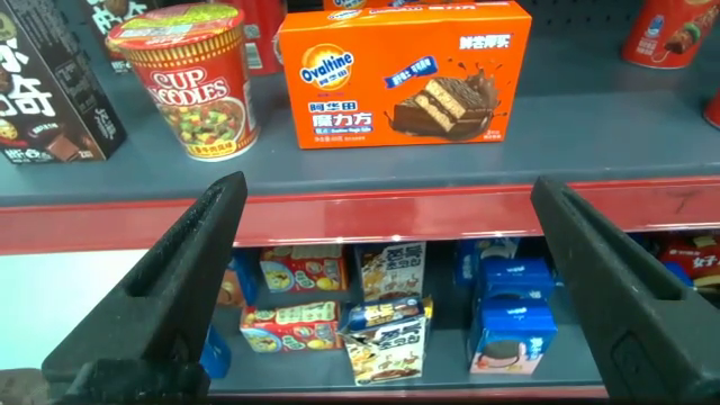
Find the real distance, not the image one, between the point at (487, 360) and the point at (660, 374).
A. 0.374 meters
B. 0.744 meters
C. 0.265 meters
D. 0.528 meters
D

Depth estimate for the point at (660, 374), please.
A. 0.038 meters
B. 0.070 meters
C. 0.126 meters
B

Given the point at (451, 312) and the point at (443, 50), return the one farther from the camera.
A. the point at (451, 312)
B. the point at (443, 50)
A

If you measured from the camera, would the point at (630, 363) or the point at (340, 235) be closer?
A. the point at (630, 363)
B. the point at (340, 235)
A

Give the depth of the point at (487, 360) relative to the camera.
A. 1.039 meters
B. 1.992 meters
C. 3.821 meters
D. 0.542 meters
D

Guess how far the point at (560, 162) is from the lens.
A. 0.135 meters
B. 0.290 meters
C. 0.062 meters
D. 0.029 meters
B

